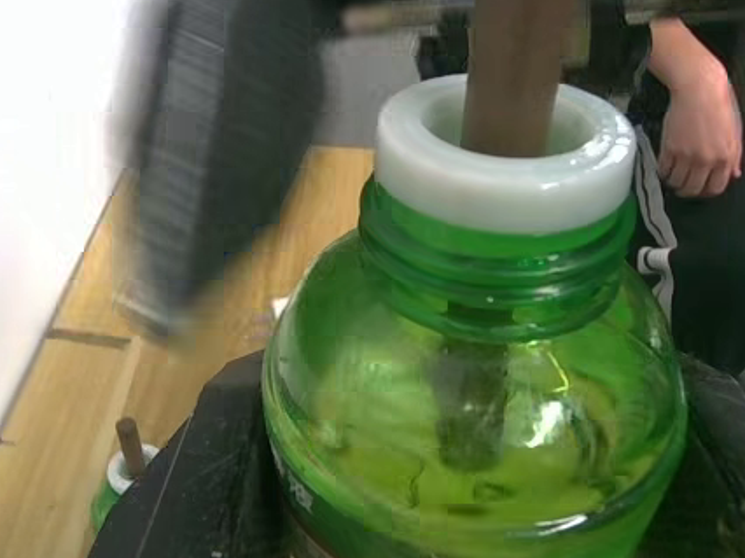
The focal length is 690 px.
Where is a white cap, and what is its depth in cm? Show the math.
Location: (569, 189)
Edge pixels: (376, 143), (631, 169)
Span in pixels = sqrt((631 - 376)^2 + (169 - 143)^2) = 256 px
True span ≈ 2.2 cm
Depth = focal length * true span / span in pixels = 690 * 2.2 / 256 = 5.9 cm
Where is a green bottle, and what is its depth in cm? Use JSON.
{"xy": [474, 408], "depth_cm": 6.2}
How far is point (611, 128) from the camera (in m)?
0.060
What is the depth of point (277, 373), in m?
0.070
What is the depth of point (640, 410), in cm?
6.6
